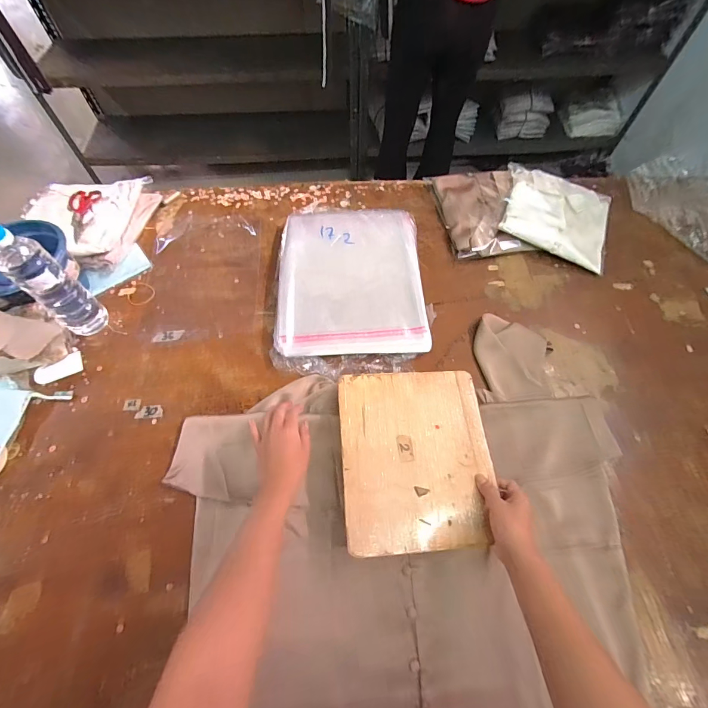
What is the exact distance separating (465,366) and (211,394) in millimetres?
521

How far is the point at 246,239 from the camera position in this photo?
35.28 inches

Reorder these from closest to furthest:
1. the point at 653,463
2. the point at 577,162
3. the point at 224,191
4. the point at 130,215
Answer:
the point at 653,463 < the point at 130,215 < the point at 224,191 < the point at 577,162

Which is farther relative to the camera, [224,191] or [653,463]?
[224,191]

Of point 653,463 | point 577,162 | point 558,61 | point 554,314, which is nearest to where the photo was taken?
point 653,463

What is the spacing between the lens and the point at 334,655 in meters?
0.511

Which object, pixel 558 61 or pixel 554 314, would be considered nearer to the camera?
pixel 554 314

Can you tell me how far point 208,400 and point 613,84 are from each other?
7.585 feet

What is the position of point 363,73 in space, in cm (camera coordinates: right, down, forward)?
(4.1, -125.5, 158.3)

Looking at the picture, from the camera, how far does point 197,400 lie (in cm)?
70.6

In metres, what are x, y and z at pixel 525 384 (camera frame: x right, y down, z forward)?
(0.341, 0.060, 0.705)

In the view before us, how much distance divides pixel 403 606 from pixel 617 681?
0.273m

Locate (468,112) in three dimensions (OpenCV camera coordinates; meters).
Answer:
(0.584, -1.227, 1.800)

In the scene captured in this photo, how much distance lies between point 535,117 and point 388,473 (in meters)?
2.078

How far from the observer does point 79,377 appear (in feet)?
2.367

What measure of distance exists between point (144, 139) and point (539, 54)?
2.044m

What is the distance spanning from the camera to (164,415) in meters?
0.689

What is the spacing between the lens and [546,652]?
15.13 inches

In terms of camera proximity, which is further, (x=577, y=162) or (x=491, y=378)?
(x=577, y=162)

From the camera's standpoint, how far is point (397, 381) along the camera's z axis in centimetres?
63.9

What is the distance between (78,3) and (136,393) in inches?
76.98

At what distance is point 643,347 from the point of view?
0.754 metres

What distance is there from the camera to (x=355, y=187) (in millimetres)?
962
